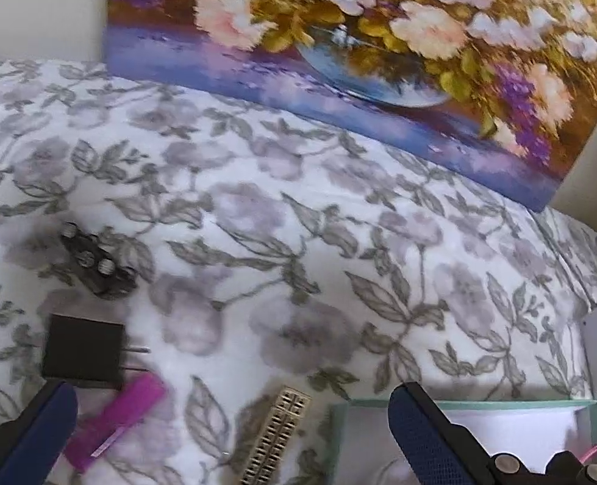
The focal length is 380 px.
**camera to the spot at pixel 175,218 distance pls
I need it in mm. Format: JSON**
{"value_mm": 280}

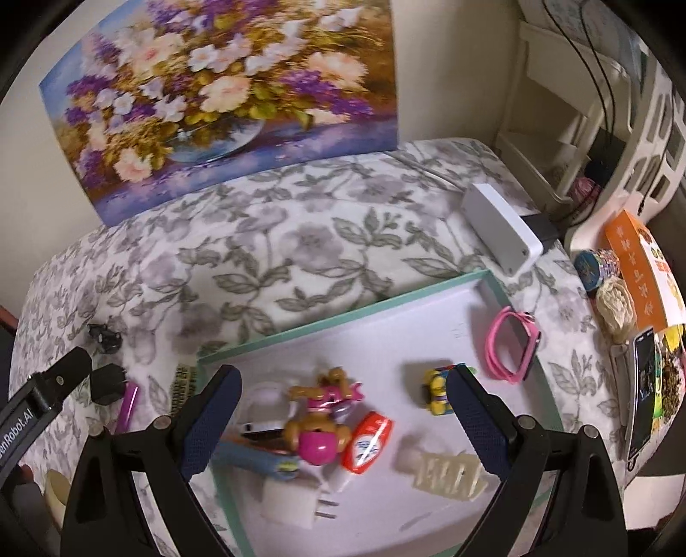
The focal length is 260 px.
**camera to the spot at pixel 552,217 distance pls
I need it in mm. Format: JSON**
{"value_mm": 330}

